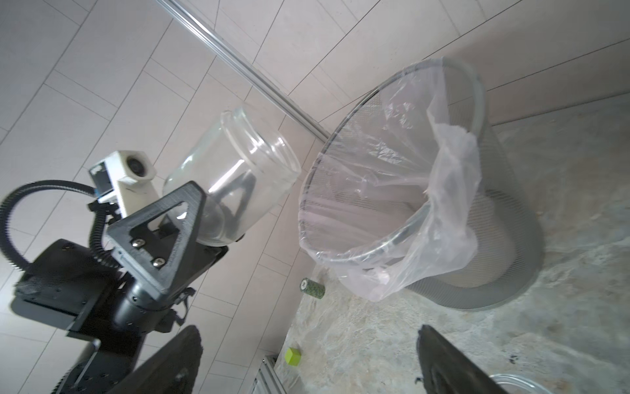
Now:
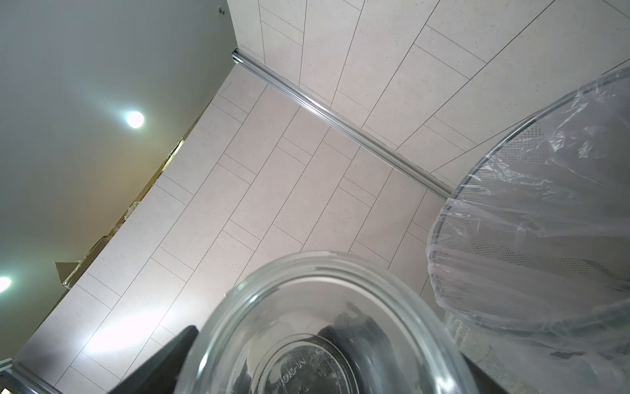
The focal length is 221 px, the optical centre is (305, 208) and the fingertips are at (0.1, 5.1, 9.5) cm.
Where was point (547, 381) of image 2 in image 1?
[358, 286]
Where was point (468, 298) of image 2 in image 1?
[322, 238]
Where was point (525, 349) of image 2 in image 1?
[351, 270]
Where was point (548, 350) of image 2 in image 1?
[360, 267]
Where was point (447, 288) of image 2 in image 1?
[308, 231]
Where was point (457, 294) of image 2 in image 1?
[314, 236]
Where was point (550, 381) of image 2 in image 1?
[359, 286]
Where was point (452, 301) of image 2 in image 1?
[309, 242]
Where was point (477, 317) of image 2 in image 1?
[324, 253]
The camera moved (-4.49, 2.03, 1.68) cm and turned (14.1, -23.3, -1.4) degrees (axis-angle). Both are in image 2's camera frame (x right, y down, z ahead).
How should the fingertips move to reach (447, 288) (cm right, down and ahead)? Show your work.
In image 1: (308, 231)
Lens distortion: small
Corrected for the turn = (308, 231) rotated by (-14.1, 23.3, 1.4) degrees = (406, 296)
Parallax in x = 406 - 447 = -41 px
Pixels from centre = 406 - 305 = 101 px
Depth = (focal length * move right - pixels from centre * move ahead) / parallax = (221 * (-4.49) - 101 * 1.68) / (-41) = (-992.29 - 169.68) / (-41) = -1161.97 / (-41) = 28.3 cm
Right of the camera: about 18.3 cm
Down from the camera: about 9.5 cm
Offset = (right, down, depth) - fingertips = (18.3, 9.5, 28.3) - (0.1, 5.1, 9.5) = (18.2, 4.4, 18.8) cm
Would the fingertips close on that exact spot? no
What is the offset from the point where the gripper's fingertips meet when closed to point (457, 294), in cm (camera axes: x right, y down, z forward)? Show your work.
In image 1: (314, 236)
Lens distortion: small
Corrected for the turn = (314, 236) rotated by (-14.1, 23.3, 1.4) degrees = (414, 303)
Parallax in x = 414 - 457 = -43 px
Pixels from centre = 414 - 305 = 109 px
Depth = (focal length * move right - pixels from centre * move ahead) / parallax = (221 * (-4.49) - 109 * 1.68) / (-43) = (-992.29 - 183.12) / (-43) = -1175.41 / (-43) = 27.3 cm
Right of the camera: about 18.9 cm
Down from the camera: about 9.9 cm
Offset = (right, down, depth) - fingertips = (18.9, 9.9, 27.3) - (0.1, 5.1, 9.5) = (18.8, 4.8, 17.8) cm
Would the fingertips close on that exact spot? no
